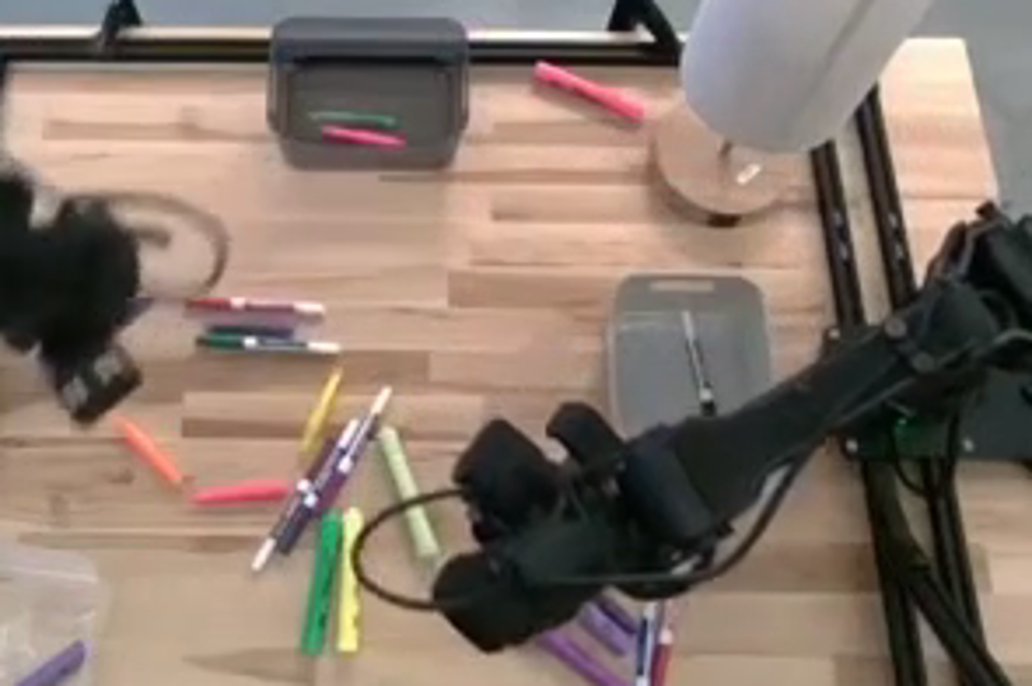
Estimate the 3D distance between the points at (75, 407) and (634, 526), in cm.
37.3
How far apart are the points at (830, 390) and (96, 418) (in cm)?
46.5
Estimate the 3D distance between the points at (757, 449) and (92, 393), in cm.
42.4
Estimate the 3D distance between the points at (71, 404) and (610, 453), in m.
0.39
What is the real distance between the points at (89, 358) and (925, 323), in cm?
52.4
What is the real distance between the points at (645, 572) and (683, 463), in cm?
7.2
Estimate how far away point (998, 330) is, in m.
0.62
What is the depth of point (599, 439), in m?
0.83
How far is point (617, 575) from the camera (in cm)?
66.5
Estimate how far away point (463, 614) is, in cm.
75.7
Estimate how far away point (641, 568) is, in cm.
66.2
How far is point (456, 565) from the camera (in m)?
0.77
